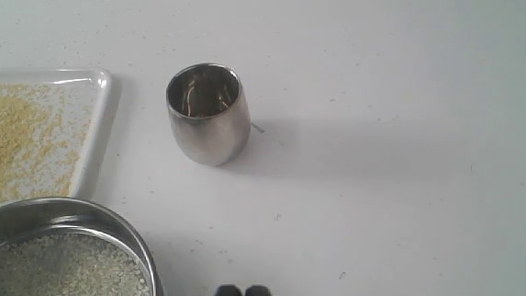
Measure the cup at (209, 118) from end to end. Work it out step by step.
Actual size ≈ 9.5 cm
Opposite edges: (196, 64), (221, 164)
Apparent size = √((221 − 196)² + (164 − 64)²) = 103 px
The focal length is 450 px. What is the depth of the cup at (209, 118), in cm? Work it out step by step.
Depth = focal length × actual size ÷ apparent size = 450 × 9.5 ÷ 103 = 41.5 cm
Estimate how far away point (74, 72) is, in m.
0.530
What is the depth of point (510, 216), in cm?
39.5
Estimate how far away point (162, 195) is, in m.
0.434
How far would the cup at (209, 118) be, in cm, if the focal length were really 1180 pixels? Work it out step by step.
Depth = focal length × actual size ÷ apparent size = 1180 × 9.5 ÷ 103 = 108.8 cm
